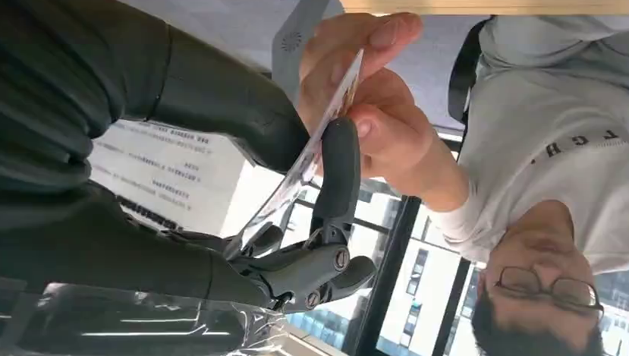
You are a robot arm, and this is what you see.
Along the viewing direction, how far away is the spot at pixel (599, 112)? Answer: about 24.5 in
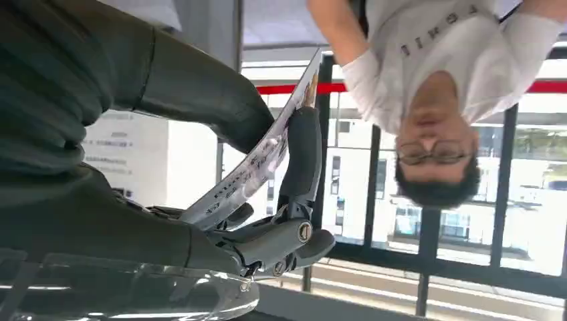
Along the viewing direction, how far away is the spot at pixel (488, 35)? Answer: about 27.0 in
